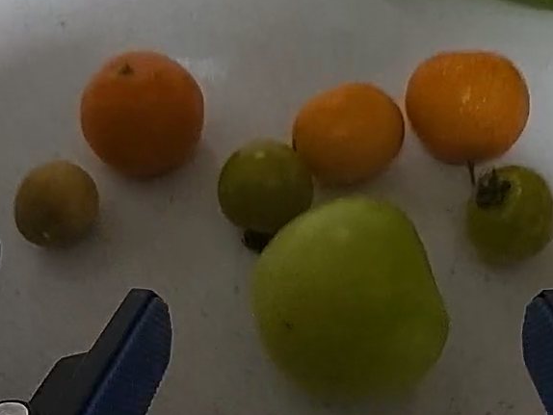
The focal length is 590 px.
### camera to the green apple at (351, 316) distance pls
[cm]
12 centimetres

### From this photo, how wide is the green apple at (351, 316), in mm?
42 millimetres

